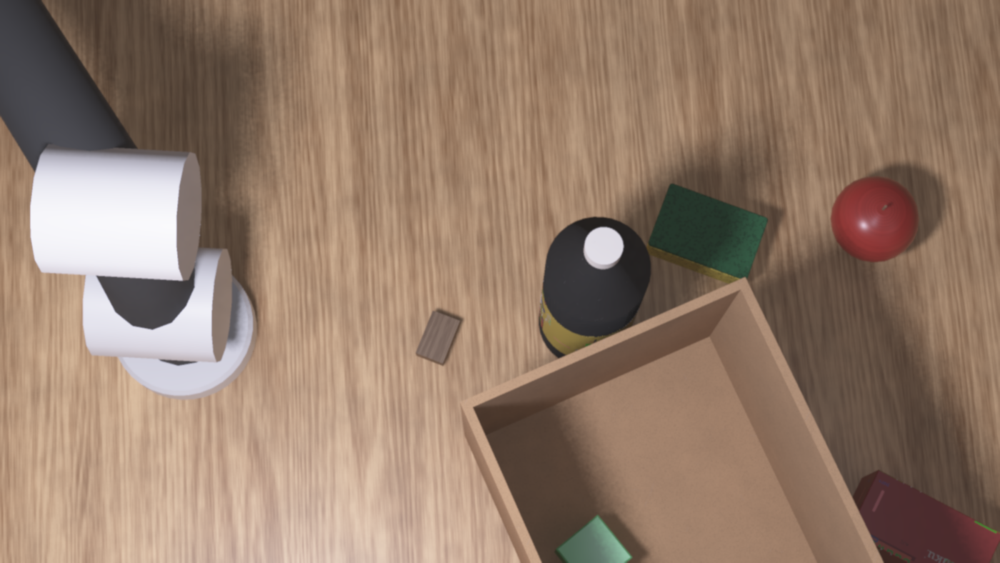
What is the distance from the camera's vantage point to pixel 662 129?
1701 mm

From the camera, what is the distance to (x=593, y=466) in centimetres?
162.8

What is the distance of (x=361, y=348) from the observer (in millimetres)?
1654

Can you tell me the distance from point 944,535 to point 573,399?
1.179ft

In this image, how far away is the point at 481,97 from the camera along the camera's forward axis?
1708 millimetres

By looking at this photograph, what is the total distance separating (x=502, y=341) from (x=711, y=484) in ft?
0.786

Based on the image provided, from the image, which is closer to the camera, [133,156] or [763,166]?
[133,156]

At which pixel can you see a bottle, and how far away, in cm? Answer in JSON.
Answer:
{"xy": [591, 284], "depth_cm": 139.1}

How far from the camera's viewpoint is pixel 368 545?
63.57 inches

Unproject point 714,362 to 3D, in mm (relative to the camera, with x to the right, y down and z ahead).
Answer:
(205, 77, 1649)

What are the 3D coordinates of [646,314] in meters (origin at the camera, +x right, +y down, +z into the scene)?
(0.140, 0.032, 1.662)

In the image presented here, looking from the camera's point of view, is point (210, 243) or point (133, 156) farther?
point (210, 243)

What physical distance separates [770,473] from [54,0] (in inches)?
33.21

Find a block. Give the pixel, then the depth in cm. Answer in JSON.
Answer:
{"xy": [438, 338], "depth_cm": 164.0}

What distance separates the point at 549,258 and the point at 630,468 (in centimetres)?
29.0

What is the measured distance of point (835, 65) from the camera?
1716mm

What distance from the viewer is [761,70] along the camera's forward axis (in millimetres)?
1715

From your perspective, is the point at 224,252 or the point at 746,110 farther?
the point at 746,110

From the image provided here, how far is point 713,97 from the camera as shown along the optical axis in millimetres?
1709
